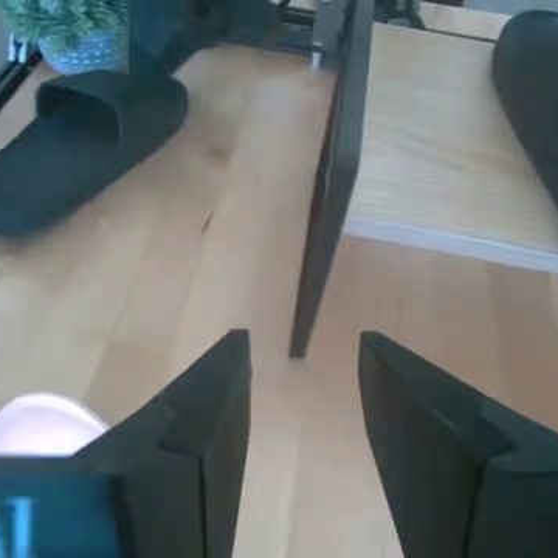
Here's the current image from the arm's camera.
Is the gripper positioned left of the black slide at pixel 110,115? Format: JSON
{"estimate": false}
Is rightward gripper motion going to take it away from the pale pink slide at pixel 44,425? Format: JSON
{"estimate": true}
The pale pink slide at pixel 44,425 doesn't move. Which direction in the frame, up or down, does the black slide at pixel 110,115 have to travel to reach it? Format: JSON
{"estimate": "down"}
